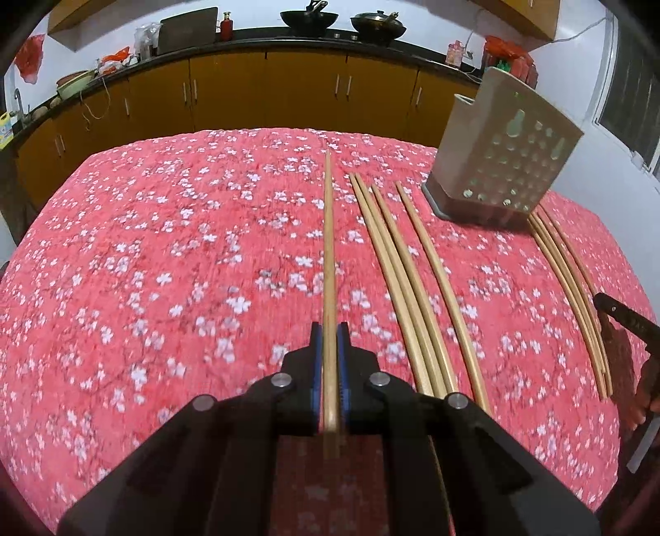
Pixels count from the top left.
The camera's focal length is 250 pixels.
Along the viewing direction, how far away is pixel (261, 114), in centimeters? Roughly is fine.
105cm
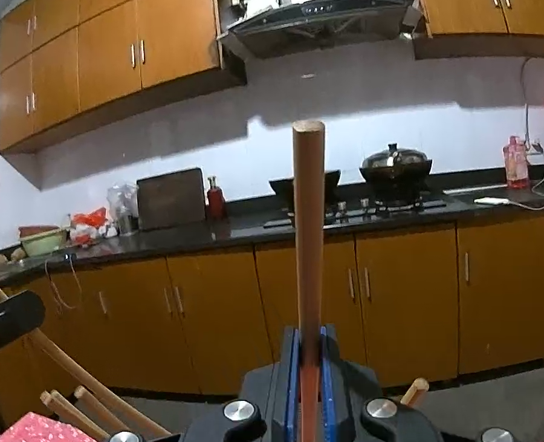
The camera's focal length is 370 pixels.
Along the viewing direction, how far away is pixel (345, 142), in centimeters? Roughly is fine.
179cm
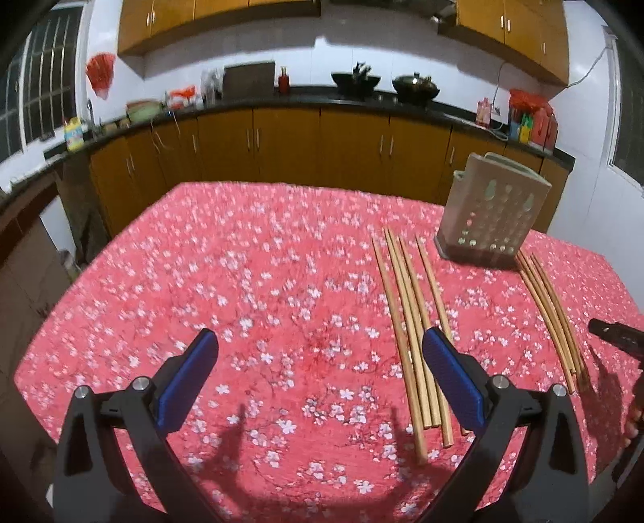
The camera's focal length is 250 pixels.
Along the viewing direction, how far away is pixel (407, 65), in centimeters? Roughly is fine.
129cm
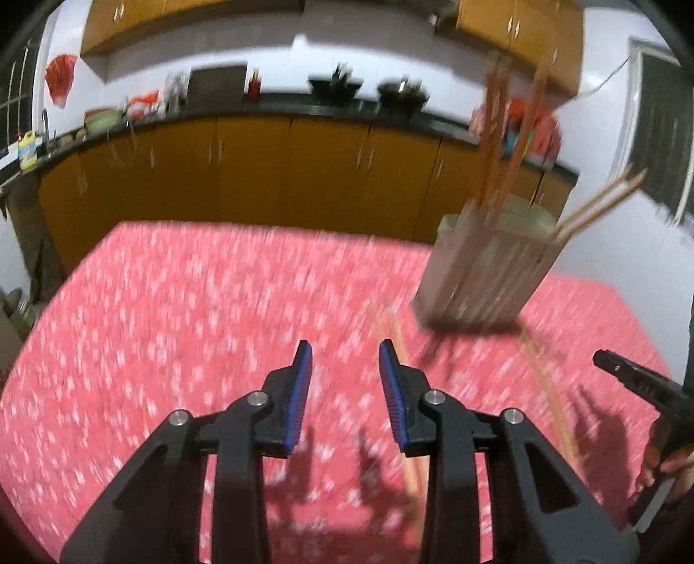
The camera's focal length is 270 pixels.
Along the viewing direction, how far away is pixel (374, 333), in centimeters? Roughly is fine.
27cm
